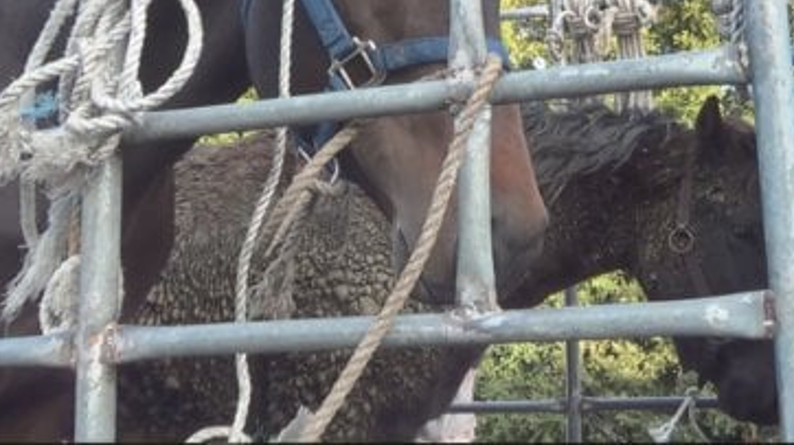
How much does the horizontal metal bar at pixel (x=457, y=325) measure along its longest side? 0.66 m.
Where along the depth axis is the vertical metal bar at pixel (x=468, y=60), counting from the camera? 1.87 m.
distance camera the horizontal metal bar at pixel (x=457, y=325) 1.81 m.
